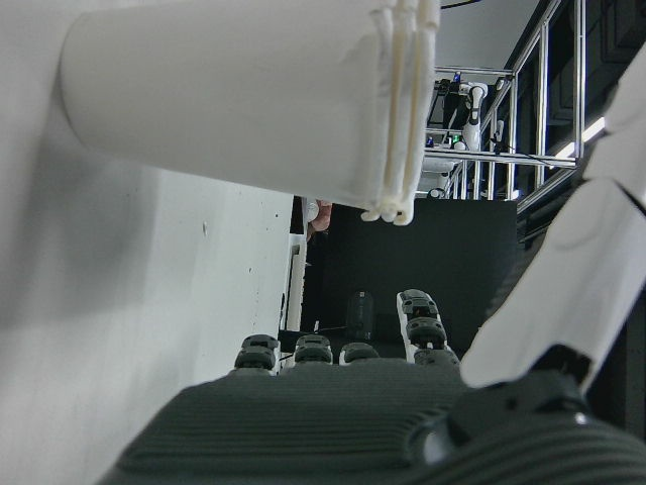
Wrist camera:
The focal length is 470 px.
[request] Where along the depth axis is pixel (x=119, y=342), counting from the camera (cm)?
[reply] roughly 20.7 centimetres
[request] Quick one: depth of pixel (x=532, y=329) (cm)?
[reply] roughly 7.5 centimetres
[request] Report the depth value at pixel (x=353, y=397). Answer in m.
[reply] roughly 0.091 metres
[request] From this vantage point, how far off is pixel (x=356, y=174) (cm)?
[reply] roughly 14.4 centimetres
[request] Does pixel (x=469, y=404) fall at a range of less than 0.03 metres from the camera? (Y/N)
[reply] N
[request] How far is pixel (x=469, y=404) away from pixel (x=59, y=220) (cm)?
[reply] roughly 14.6 centimetres
